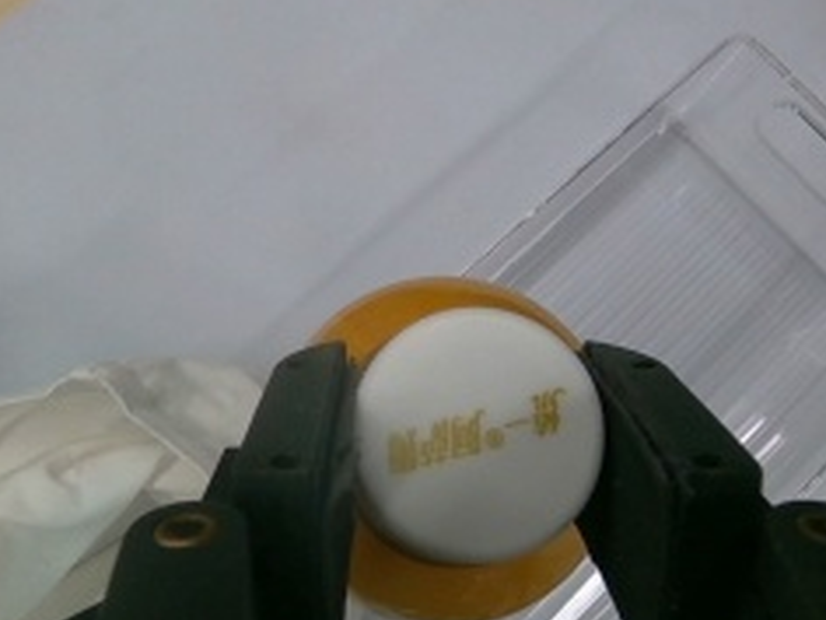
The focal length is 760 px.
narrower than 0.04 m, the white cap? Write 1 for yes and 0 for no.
1

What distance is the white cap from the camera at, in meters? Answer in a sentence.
It's 0.091 m away.

